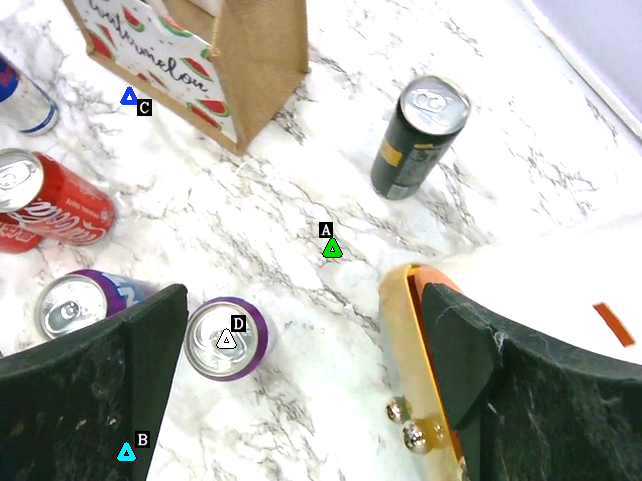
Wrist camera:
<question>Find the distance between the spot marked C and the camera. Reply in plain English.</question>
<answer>The spot marked C sits about 45.2 centimeters away.</answer>
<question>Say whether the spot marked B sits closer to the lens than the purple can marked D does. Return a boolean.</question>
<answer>true</answer>
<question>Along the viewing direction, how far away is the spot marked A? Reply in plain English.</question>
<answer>It's roughly 42.7 centimeters from the lens.</answer>
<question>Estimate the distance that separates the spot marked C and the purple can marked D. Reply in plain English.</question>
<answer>About 32.5 centimeters, straight-line.</answer>
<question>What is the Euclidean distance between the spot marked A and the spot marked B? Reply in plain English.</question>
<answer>Around 33.7 centimeters, point to point.</answer>
